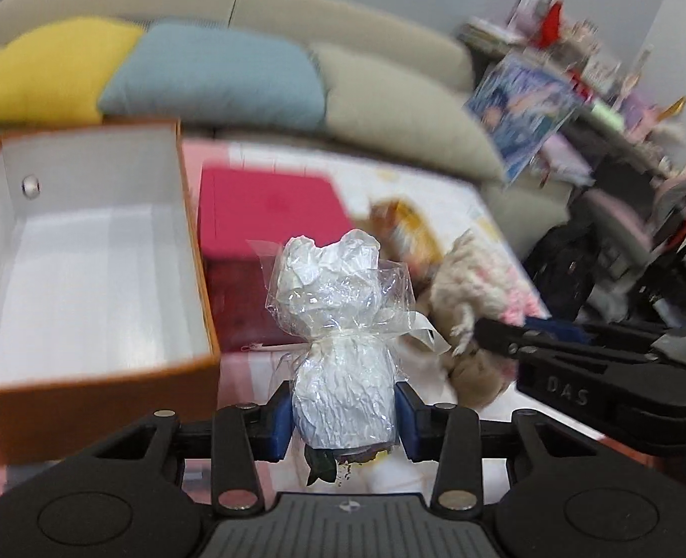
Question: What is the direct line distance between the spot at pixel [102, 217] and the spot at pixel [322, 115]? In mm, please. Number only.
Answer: 436

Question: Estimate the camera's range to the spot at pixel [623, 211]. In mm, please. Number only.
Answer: 1310

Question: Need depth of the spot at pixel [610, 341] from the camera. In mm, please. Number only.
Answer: 172

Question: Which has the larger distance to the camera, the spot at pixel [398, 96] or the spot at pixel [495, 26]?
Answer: spot at pixel [495, 26]

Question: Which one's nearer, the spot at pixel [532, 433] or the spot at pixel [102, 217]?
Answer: spot at pixel [532, 433]

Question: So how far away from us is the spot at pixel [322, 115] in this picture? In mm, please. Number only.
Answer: 648

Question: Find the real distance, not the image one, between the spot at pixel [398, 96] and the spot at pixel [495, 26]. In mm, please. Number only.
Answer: 1024

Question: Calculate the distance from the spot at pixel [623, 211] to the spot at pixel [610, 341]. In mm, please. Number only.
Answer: 1618

